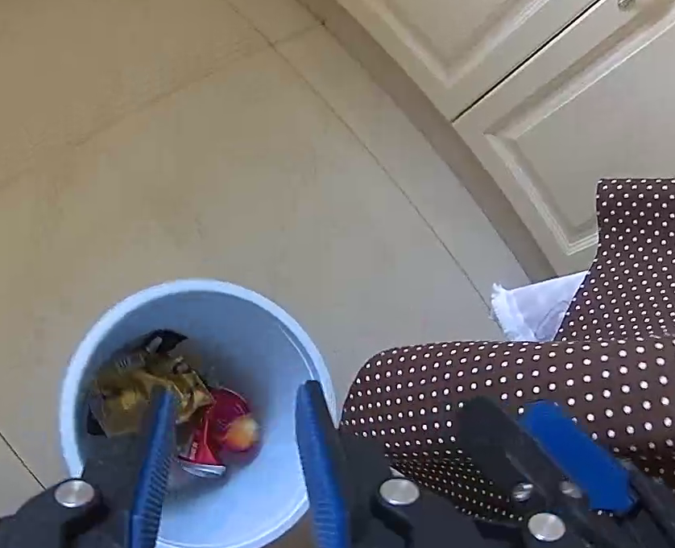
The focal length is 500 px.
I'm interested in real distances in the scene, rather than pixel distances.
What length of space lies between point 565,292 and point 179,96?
65.6 cm

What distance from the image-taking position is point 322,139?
88.8 cm

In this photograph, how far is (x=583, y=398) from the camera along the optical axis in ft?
0.879

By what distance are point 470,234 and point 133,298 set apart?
2.535 feet

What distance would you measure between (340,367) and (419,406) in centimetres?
41.0

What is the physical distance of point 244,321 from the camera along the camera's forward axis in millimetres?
470

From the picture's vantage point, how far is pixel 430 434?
0.355 m

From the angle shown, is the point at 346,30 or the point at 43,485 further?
the point at 346,30

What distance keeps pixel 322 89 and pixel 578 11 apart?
515 millimetres

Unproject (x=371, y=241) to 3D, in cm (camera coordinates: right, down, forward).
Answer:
(6.1, -5.7, 87.3)

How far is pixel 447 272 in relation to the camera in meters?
0.946

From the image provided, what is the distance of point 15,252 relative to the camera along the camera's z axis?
0.566m

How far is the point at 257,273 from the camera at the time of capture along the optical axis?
0.744 m

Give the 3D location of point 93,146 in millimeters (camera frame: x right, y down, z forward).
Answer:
(-361, -197, 667)

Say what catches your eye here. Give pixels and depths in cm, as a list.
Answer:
- pale blue round bin (292,356): 47.4 cm
- red packet (232,433): 52.2 cm
- crumpled gold wrapper (131,393): 49.8 cm

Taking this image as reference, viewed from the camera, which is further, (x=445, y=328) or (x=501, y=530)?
(x=445, y=328)

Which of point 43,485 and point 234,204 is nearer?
point 43,485

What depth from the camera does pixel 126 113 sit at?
27.90 inches
